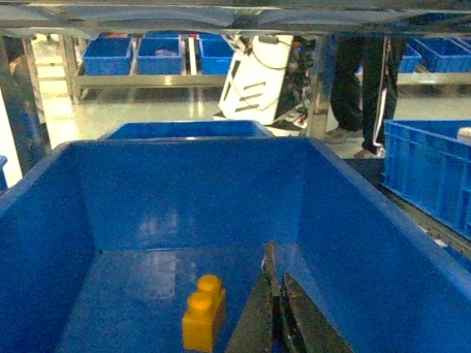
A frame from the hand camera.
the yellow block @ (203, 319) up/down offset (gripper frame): down by 25.0 cm
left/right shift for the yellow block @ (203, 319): left by 4.4 cm
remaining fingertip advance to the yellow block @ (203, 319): 22.5 cm
